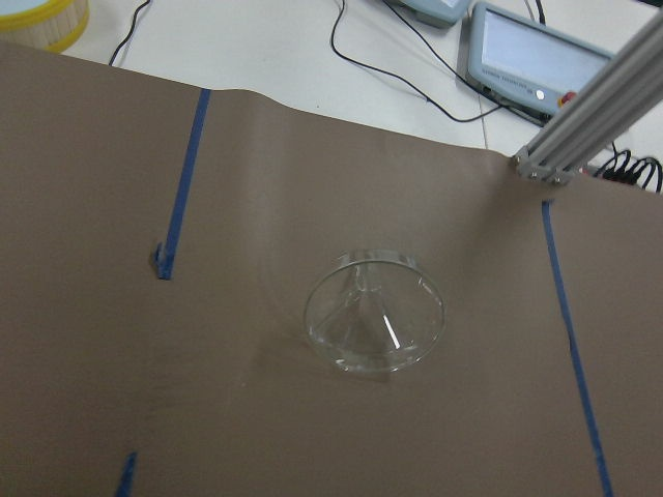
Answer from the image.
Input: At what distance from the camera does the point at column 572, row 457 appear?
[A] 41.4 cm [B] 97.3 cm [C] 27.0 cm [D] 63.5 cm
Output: A
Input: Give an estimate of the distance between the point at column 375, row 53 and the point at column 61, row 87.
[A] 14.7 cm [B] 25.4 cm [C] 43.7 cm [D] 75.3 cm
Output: C
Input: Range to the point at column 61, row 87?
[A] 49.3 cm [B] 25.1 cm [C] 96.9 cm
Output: A
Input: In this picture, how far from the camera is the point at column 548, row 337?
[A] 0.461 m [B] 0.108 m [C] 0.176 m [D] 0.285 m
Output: A
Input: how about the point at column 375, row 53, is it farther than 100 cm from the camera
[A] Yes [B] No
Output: B
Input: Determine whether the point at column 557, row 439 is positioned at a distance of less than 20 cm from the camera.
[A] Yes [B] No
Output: B
